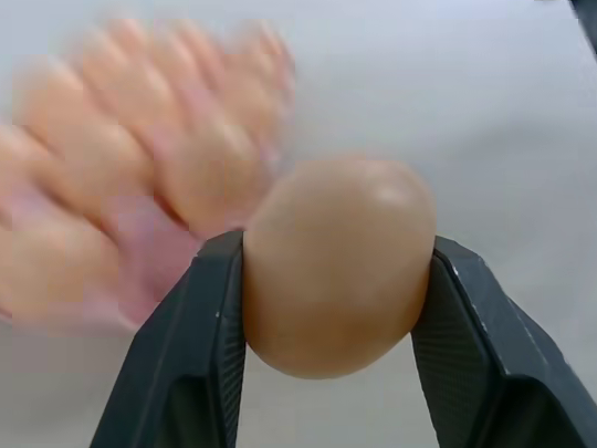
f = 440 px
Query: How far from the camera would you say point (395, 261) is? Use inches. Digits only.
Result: 3.0
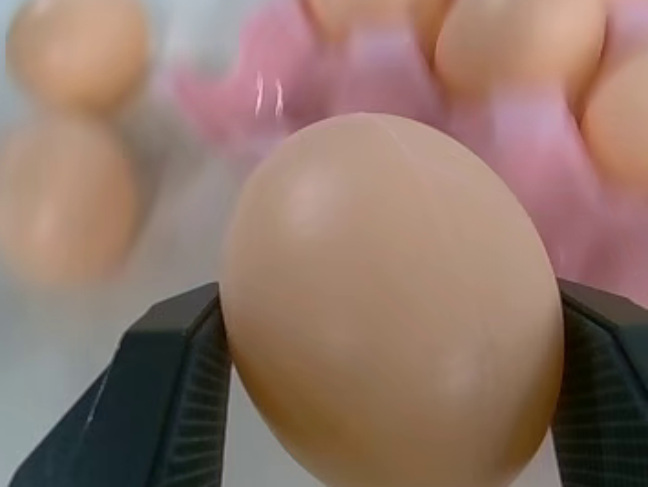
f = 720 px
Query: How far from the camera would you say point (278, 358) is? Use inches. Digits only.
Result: 3.3
